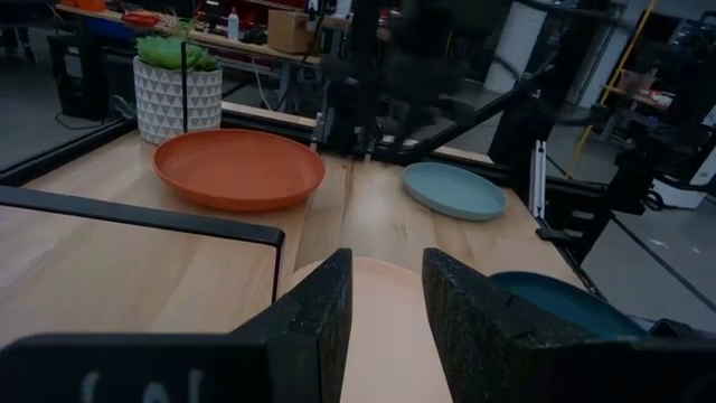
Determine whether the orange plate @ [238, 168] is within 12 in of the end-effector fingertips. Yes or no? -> no
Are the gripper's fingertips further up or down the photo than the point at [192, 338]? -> up
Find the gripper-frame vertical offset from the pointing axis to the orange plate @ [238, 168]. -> down by 2.6 in
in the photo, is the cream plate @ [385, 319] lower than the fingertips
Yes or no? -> yes
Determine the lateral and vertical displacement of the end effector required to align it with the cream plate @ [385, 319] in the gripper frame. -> right by 0.6 in, then down by 7.2 in
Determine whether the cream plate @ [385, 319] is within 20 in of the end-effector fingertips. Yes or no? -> yes
